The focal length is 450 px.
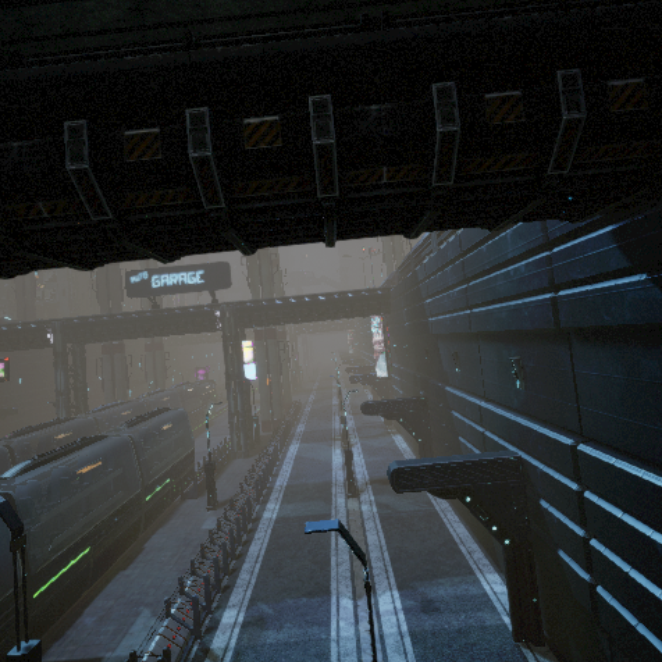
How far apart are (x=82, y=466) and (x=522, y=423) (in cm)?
1701

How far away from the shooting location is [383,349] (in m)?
41.1

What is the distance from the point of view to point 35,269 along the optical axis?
7144mm

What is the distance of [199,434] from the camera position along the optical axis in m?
52.6

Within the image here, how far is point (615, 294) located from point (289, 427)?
1472 inches

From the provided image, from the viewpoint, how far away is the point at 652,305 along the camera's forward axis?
6743 mm

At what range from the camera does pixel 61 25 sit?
4.46 metres

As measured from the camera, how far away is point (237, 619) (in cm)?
1462

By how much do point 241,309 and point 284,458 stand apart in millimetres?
11770

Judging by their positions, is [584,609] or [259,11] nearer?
[259,11]

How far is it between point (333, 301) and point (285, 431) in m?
12.6

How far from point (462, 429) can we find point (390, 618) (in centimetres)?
720

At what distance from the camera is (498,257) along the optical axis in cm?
1240

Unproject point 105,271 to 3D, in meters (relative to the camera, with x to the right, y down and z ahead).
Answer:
(-23.19, -6.12, 44.92)

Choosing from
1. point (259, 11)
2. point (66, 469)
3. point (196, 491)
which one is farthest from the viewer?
point (196, 491)

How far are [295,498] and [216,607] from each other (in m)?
9.89

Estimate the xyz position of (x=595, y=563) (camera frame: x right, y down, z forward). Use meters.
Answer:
(5.30, 4.64, 9.29)

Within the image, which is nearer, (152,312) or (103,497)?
(103,497)

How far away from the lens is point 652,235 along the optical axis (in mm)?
6548

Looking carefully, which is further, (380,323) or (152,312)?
(380,323)

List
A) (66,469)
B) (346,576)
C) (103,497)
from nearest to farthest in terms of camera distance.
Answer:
(346,576) < (66,469) < (103,497)

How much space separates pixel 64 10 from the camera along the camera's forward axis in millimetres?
4237

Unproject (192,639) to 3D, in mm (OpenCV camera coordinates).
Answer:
(-4095, 9055, 13573)
